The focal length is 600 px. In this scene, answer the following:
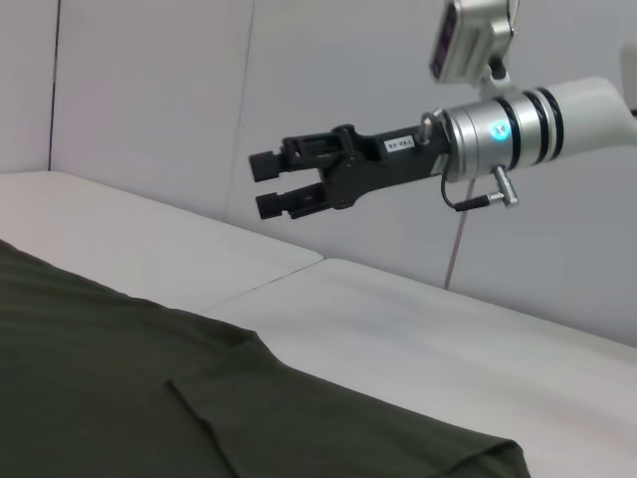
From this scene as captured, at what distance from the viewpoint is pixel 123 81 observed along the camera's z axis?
1.057m

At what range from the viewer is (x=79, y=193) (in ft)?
3.348

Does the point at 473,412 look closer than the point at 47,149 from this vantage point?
Yes

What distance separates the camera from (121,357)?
51.7 centimetres

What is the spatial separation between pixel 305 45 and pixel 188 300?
0.450m

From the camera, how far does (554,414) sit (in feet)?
1.824

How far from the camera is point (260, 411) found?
466 mm

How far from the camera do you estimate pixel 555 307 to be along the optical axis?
80.9cm

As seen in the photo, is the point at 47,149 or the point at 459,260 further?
the point at 47,149

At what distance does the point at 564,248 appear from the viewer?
0.792m

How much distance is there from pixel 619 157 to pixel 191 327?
0.548 m

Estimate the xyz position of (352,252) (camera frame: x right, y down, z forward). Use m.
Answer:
(0.063, 0.014, 0.926)

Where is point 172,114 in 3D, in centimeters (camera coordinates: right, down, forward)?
(-23.5, -21.9, 102.9)

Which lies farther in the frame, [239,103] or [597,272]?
[239,103]

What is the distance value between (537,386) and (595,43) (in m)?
0.420

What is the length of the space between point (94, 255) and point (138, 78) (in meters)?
0.418

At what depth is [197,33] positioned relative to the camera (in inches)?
38.75
